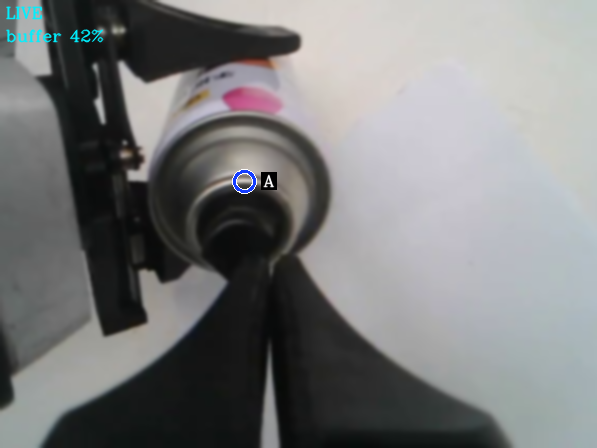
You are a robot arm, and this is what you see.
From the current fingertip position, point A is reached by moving 0.6 cm to the left, 2.4 cm up and 2.8 cm forward.
